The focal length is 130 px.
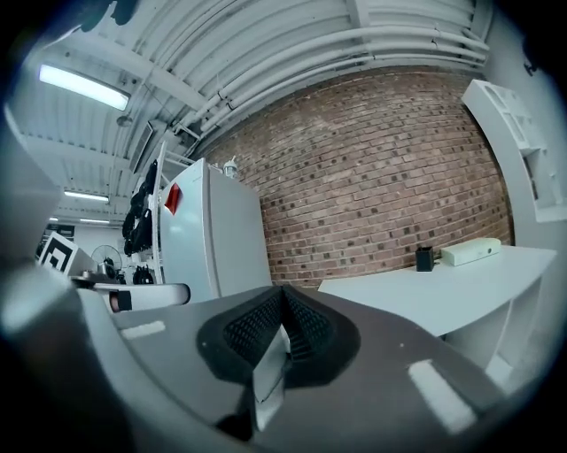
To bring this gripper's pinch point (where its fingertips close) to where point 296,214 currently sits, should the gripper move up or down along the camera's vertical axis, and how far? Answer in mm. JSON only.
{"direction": "up", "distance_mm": 120}

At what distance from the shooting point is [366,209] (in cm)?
81.4

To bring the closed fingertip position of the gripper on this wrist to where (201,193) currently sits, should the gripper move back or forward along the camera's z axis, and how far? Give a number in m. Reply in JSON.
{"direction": "forward", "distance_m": 0.461}

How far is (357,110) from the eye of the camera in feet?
2.75

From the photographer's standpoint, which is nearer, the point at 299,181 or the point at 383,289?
the point at 383,289

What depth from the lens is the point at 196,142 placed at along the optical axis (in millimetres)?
1525

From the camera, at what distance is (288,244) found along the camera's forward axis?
1046 mm

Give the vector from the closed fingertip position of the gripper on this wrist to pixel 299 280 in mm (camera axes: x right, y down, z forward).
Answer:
(142, 389, 879)

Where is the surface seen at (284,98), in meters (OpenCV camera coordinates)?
(0.036, -1.374, 1.160)

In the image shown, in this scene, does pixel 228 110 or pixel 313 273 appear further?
pixel 228 110

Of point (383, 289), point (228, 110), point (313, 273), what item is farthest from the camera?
point (228, 110)

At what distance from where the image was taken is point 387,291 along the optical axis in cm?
50.8

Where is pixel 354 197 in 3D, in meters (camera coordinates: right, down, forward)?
(0.507, -0.176, 0.852)

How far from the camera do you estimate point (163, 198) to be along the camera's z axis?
0.75 meters

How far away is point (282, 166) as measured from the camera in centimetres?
111.2

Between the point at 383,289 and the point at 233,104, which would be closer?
the point at 383,289

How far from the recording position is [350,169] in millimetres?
870

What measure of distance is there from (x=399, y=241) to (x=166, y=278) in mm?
1544

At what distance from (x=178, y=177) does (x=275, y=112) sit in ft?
3.90

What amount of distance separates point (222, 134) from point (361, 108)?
1.67 m

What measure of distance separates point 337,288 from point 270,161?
1149 millimetres

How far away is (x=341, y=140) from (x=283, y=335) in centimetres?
169.6

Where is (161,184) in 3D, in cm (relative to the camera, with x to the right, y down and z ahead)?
(-98.0, -31.7, 85.6)

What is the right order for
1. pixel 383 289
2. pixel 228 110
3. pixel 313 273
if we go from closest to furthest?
pixel 383 289 → pixel 313 273 → pixel 228 110

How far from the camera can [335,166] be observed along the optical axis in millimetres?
918

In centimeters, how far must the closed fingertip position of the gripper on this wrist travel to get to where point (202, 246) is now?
54.9

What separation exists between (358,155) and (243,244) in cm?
102.0
